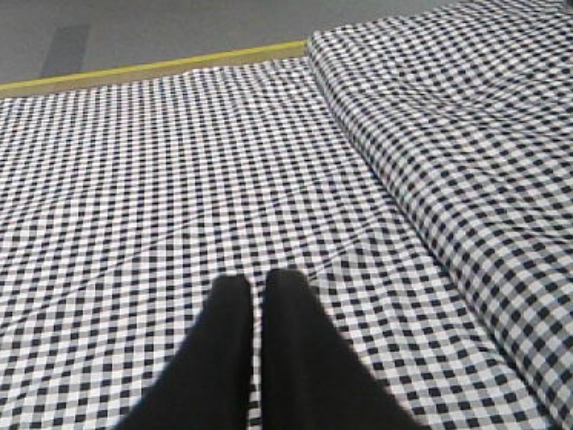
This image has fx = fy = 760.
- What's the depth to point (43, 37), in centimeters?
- I'd estimate 352.5 centimeters.
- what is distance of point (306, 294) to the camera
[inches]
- 4.3 inches.
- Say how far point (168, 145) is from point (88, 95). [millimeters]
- Approximately 324 millimeters.
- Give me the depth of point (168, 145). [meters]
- It's 1.223 meters away.
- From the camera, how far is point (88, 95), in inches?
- Maybe 57.2 inches.
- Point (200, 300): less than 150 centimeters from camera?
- yes
